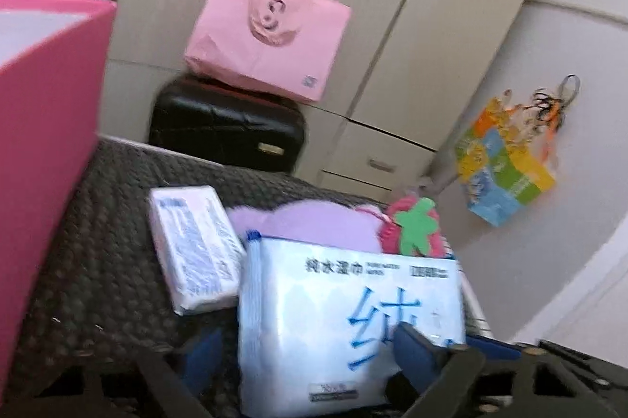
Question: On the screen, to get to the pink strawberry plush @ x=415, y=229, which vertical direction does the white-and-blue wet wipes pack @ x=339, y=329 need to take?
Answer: up

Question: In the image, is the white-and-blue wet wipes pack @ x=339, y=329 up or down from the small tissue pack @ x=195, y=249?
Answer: down

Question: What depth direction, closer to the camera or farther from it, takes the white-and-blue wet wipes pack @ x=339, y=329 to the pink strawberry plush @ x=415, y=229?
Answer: farther

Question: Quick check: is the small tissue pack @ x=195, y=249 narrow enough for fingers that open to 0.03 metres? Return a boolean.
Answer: false

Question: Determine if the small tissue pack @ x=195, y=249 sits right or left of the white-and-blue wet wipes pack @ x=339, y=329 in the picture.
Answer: left

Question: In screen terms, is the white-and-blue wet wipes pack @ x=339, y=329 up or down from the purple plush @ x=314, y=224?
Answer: down

